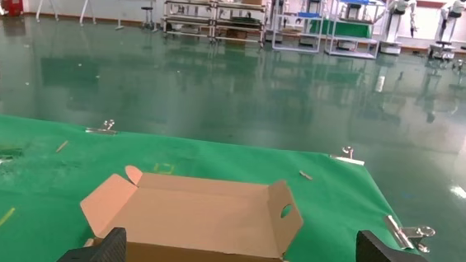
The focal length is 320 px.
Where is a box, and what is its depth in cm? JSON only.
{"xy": [204, 236], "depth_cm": 42.1}
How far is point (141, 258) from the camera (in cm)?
39.5
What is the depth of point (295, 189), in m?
0.61
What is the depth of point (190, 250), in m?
0.39
